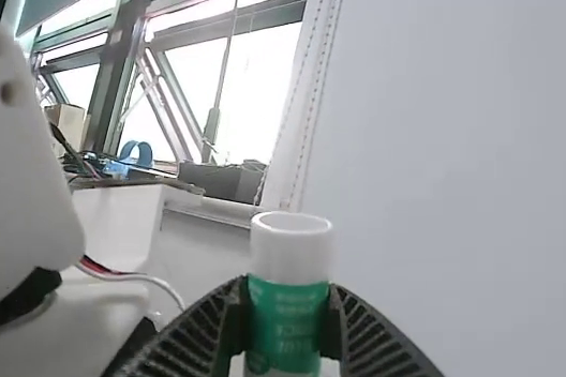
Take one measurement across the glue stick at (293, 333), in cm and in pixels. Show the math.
Physical span ≈ 1.7 cm
Opposite edges: (252, 331), (318, 335)
Apparent span = √((318 - 252)² + (335 - 331)²) = 66 px
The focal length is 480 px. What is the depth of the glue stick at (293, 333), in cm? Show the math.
Depth = focal length · physical span / apparent span = 480 · 1.7 / 66 = 12.4 cm
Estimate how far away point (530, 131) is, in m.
0.417
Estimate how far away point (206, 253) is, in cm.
66.2
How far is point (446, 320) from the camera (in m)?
0.424
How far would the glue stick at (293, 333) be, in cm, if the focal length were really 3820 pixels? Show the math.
Depth = focal length · physical span / apparent span = 3820 · 1.7 / 66 = 98.4 cm
